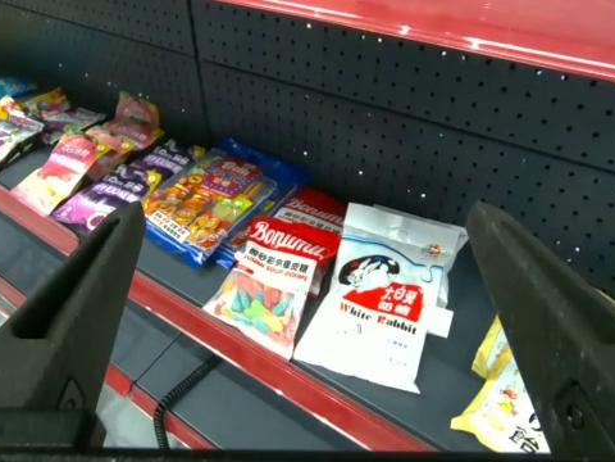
In camera coordinates, the surface at (124,125) has a depth of 79.8 centimeters.
The photo places the surface at (191,49) at a depth of 66.1 centimeters.
In camera coordinates, the surface at (300,222) has a depth of 61.4 centimeters.
Along the optical axis, the surface at (415,202) lies beyond the surface at (100,282) by 53.8 centimeters.
In camera coordinates, the surface at (547,42) has a depth of 15.3 centimeters.
Relative to the camera, the surface at (112,286) sits at a depth of 9.9 centimeters.
